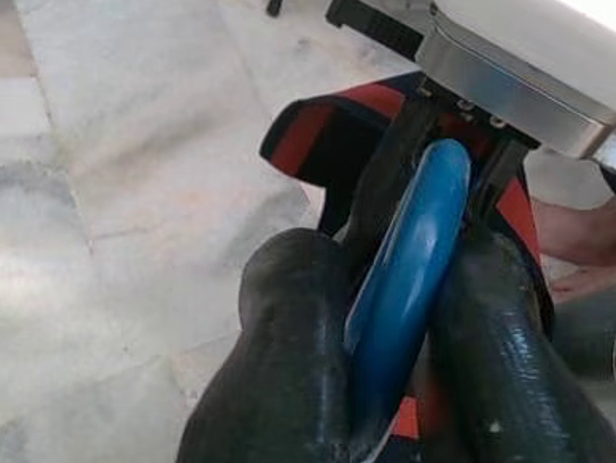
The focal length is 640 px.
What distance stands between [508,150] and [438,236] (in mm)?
103

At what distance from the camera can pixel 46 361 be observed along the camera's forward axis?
76.9 centimetres

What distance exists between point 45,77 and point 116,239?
298 millimetres

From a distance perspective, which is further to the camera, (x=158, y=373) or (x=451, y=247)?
(x=158, y=373)

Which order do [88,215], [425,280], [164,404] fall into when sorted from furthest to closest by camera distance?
1. [88,215]
2. [164,404]
3. [425,280]

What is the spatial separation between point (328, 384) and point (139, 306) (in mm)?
796

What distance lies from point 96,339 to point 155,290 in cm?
9.6

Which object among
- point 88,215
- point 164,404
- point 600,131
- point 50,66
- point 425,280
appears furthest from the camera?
point 50,66

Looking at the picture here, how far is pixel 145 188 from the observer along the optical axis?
912mm

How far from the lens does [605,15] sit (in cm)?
10.1

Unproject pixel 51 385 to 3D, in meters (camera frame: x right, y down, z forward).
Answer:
(-0.301, 0.182, 0.756)

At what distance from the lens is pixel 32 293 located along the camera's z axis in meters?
0.808

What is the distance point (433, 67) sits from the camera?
0.404ft

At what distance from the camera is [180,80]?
1.013m

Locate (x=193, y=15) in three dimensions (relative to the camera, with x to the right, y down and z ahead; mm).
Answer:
(-192, -364, 1084)

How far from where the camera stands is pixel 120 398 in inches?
30.03

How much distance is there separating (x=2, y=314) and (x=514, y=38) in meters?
0.805

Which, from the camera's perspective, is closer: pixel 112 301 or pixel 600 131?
pixel 600 131

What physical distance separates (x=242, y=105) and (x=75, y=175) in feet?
0.910

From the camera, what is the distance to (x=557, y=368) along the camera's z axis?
0.066 meters

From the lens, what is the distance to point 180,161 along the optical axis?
94.4 cm

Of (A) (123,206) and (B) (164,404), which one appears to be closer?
(B) (164,404)

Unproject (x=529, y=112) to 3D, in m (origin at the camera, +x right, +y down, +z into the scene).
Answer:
(0.041, -0.022, 0.117)
